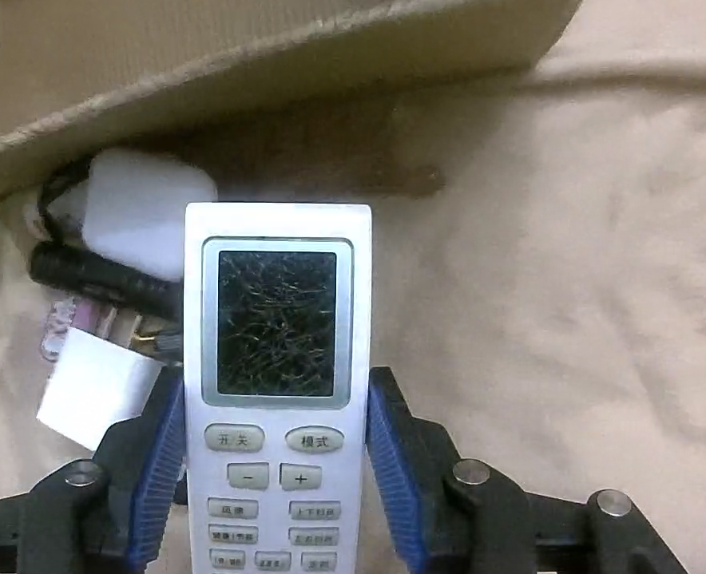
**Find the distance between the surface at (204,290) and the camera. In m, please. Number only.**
0.108

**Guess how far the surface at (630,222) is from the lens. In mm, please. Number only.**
145

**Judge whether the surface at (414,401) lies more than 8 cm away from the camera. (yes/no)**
Yes

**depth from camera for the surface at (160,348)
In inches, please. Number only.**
6.9

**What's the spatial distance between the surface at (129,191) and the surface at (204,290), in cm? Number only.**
7.6

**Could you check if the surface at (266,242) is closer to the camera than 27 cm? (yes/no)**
Yes

